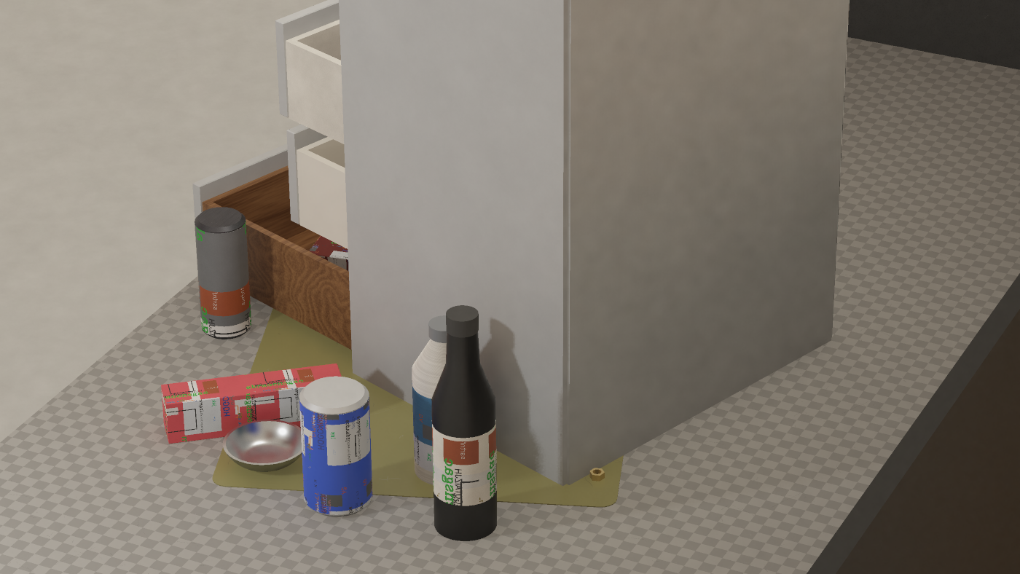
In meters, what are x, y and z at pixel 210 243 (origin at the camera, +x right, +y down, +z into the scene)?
(-0.310, -0.045, 3.172)

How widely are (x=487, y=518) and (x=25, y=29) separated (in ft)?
9.133

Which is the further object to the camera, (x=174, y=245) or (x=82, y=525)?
(x=174, y=245)

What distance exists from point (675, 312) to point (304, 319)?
1.444 feet

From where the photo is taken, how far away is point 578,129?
110.19 inches

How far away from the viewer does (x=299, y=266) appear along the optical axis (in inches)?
126.04

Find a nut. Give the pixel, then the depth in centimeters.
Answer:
[597,474], 298.3 centimeters

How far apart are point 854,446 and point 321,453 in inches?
21.22

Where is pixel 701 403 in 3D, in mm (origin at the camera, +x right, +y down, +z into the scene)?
(193, 118, 3090)

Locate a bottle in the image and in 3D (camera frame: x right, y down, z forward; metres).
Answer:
(464,435), at (-0.042, 0.138, 2.840)

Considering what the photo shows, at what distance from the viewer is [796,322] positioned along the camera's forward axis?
10.370ft

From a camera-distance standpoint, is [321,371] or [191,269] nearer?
[321,371]

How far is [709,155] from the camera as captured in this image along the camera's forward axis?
2954 millimetres

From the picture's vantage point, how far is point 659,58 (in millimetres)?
2847

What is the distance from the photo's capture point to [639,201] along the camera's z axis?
290.1cm

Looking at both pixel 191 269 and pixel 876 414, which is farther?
pixel 191 269

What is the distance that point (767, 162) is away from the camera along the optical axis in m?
3.026

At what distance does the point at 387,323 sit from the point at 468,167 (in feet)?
0.823

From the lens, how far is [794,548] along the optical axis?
288.3cm
